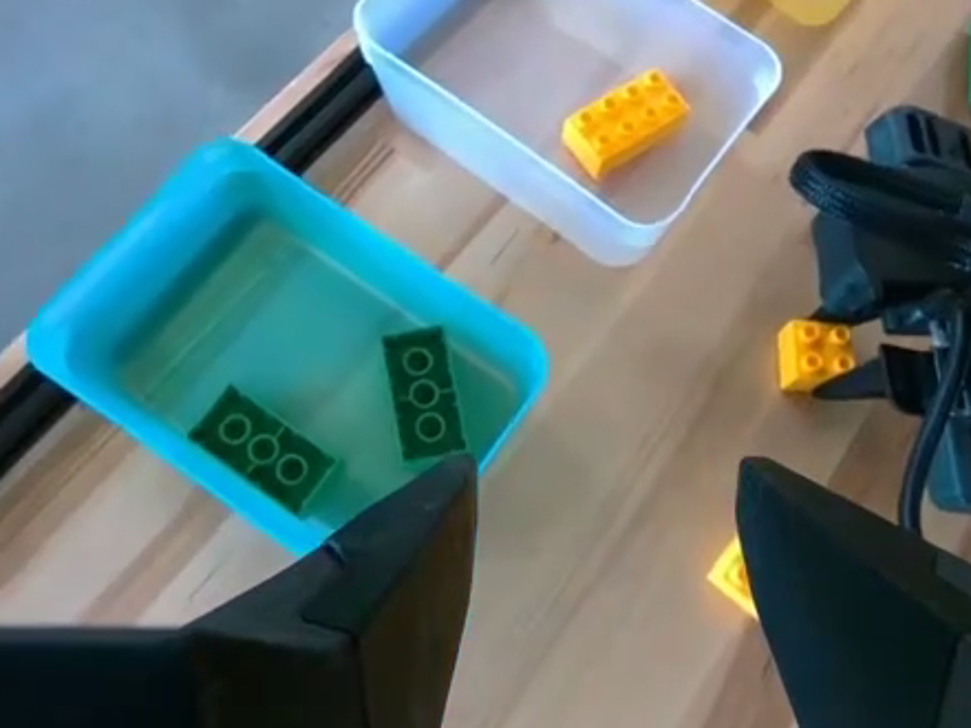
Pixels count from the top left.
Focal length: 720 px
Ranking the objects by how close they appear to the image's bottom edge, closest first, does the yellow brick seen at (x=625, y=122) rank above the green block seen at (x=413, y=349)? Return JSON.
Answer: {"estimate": "no"}
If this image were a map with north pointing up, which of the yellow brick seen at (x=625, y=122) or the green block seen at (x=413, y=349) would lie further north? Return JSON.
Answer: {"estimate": "the yellow brick"}
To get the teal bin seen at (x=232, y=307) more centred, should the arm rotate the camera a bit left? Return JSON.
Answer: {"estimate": "yes"}
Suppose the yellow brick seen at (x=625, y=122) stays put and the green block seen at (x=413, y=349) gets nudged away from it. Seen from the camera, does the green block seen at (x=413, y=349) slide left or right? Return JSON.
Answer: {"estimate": "left"}
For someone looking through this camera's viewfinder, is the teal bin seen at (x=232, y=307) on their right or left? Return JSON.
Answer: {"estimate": "left"}
